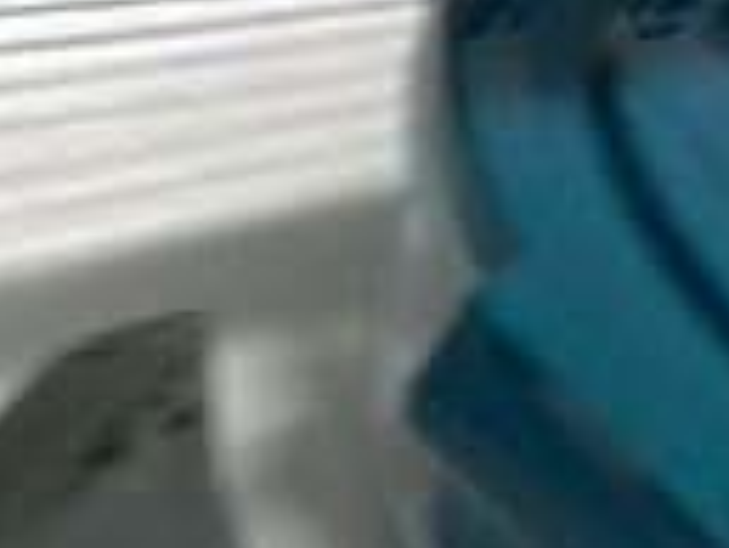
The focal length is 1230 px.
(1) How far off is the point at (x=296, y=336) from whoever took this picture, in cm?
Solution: 18.7 centimetres, roughly.
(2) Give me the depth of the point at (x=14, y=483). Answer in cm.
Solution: Estimated at 7.1 centimetres.
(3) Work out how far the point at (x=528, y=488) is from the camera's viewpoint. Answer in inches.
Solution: 4.1 inches from the camera.
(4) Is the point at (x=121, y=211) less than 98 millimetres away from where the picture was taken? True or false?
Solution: false
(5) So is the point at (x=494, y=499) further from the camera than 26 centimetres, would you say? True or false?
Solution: false
